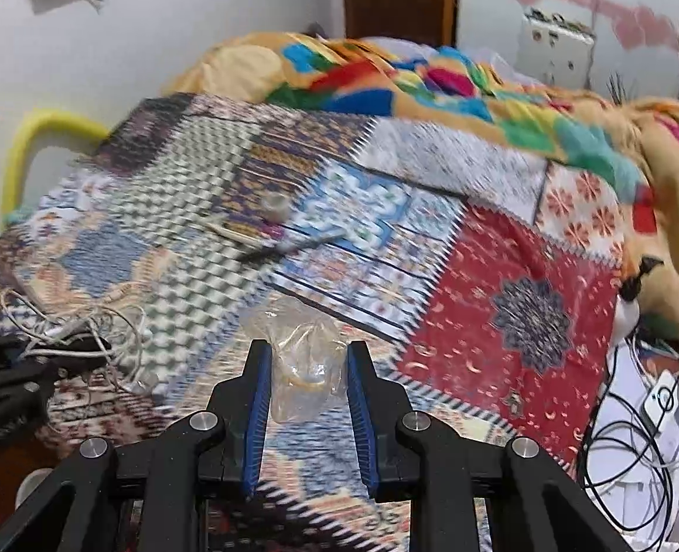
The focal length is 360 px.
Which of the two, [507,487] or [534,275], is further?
[534,275]

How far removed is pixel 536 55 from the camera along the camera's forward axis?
1.245 meters

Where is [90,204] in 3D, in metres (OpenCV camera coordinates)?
(-0.414, -0.119, 0.492)

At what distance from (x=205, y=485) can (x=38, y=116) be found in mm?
1346

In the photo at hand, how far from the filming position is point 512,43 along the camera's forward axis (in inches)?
58.68

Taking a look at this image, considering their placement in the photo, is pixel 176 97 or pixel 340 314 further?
pixel 176 97

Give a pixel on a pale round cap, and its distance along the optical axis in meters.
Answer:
[275, 207], 0.434 meters

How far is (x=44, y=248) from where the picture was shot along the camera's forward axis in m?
0.405

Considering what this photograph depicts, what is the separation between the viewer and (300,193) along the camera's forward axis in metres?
0.475

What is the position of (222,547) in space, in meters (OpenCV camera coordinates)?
(-0.100, 0.255, 0.253)

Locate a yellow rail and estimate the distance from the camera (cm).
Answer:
[31,125], 78.3 cm

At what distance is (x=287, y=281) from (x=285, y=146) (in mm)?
238

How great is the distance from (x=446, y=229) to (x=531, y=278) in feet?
0.397

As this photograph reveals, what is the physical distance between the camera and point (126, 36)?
3.293 ft

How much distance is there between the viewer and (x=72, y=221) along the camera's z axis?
1.518 ft

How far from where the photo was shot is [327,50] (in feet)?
2.746

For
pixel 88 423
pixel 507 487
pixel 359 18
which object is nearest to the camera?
pixel 507 487

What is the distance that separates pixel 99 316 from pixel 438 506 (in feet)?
1.405

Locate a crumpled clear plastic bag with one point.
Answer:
[302,362]

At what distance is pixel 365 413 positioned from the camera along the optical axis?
0.273 feet
